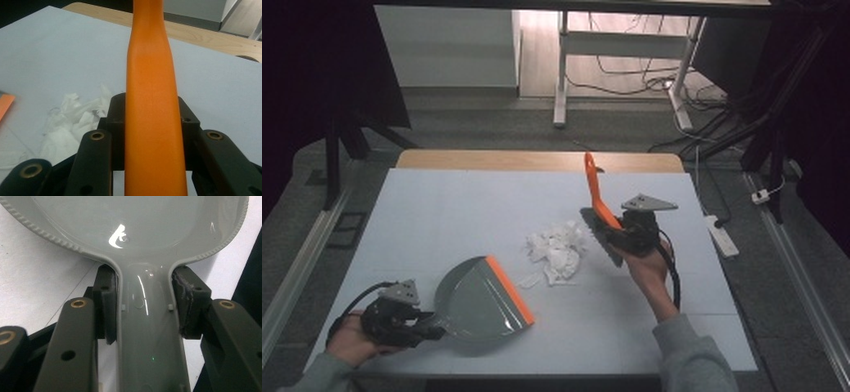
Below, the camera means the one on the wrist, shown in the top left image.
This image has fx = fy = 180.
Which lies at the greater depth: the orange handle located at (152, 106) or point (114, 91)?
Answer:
point (114, 91)
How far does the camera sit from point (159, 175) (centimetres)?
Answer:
6.3 centimetres
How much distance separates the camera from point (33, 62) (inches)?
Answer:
13.2 inches
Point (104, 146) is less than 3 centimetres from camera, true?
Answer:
no
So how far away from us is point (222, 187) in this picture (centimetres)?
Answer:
5.2 centimetres
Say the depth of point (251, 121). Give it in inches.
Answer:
8.3 inches
